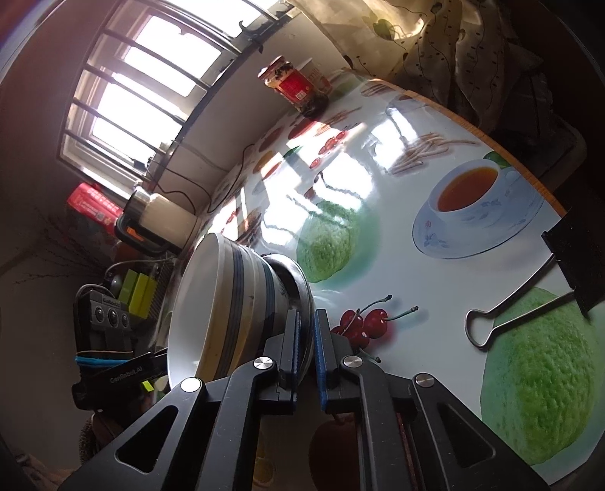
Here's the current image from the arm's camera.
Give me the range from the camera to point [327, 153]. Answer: 27.9 cm
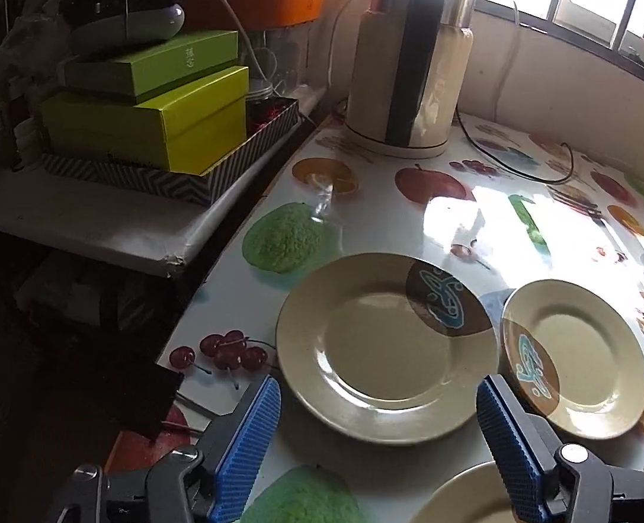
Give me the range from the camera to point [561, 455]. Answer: 6.1 cm
